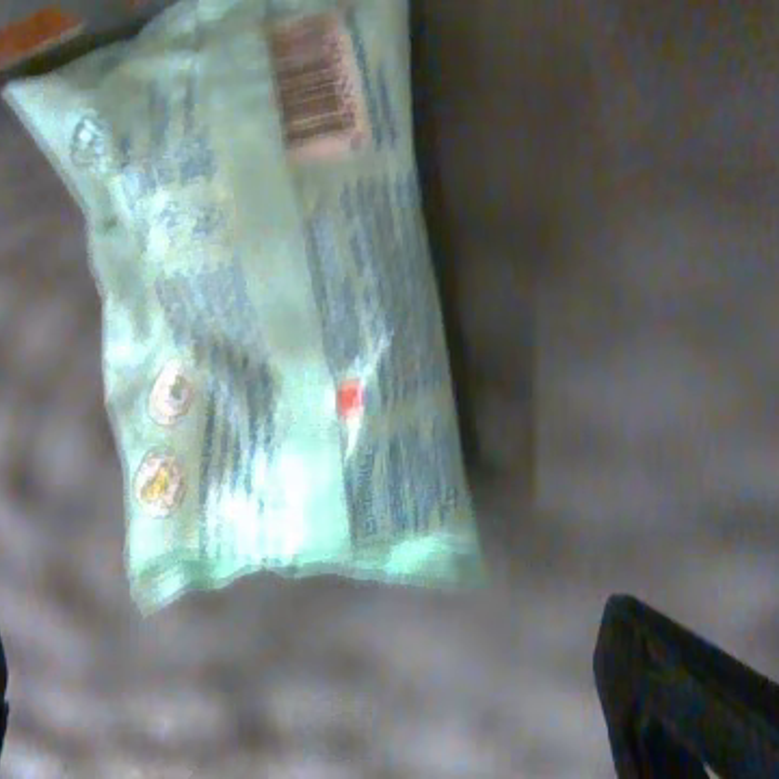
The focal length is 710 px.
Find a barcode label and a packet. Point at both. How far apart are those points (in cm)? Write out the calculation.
Barcode label: at (310, 42), depth ≈ 12.9 cm
Packet: at (299, 323), depth ≈ 13.5 cm
Offset across the image ≈ 5.2 cm
Depth offset = 13.5 - 12.9 = 0.6 cm
Distance = √(offset across the image² + depth offset²) = √(5.2² + 0.6²) = 5.2 cm
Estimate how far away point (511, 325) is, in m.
0.155
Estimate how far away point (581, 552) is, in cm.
16.2
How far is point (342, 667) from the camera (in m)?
0.178
